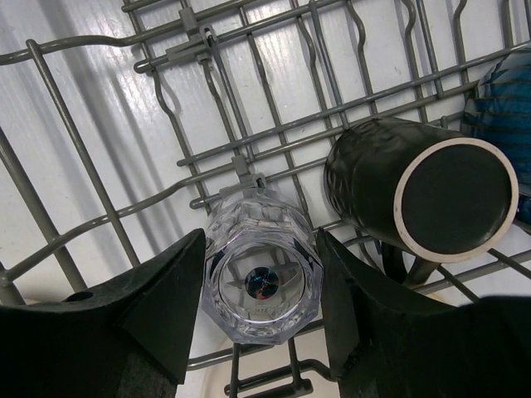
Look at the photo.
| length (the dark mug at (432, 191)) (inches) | 3.8 |
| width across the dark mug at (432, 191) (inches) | 2.0 |
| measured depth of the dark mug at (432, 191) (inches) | 4.8 |
